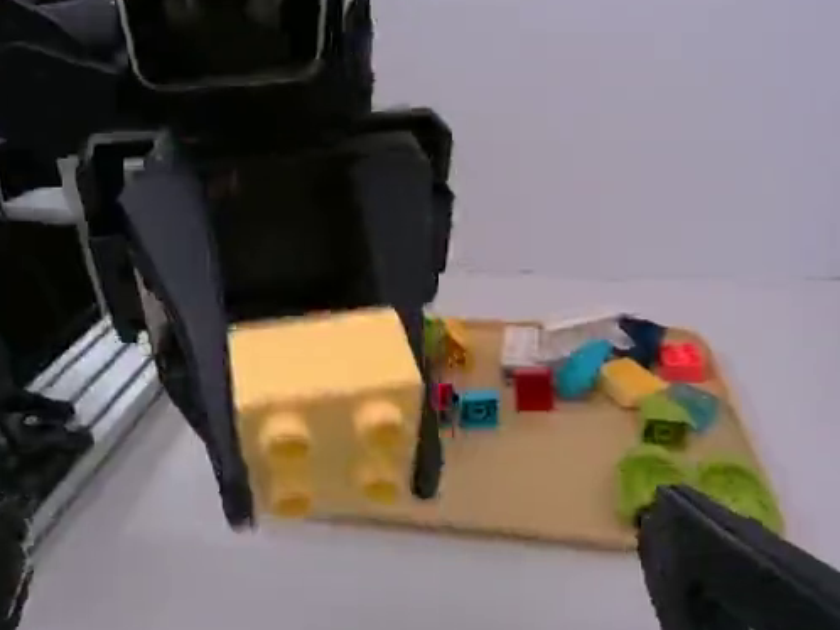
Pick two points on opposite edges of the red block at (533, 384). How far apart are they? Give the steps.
Real size ≈ 3.8 cm
Opposite edges: (533, 367), (533, 411)
Apparent size = 411 - 367 = 44 px
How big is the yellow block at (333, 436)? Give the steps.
Real size ≈ 3.6 cm
Opposite edges: (319, 314), (341, 506)
Apparent size = sqrt((341 - 319)^2 + (506 - 314)^2) = 193 px
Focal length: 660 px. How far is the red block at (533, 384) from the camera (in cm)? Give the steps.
Distance from the camera = focal length * real size / apparent size = 660 * 3.8 / 44 = 57.0 cm
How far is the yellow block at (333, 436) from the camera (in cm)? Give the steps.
Distance from the camera = focal length * real size / apparent size = 660 * 3.6 / 193 = 12.3 cm
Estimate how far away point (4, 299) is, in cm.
124.4
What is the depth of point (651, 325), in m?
0.60
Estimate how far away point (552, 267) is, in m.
0.78
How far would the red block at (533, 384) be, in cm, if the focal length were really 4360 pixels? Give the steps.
Distance from the camera = focal length * real size / apparent size = 4360 * 3.8 / 44 = 376.5 cm
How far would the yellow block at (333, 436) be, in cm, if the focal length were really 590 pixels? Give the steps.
Distance from the camera = focal length * real size / apparent size = 590 * 3.6 / 193 = 11.0 cm
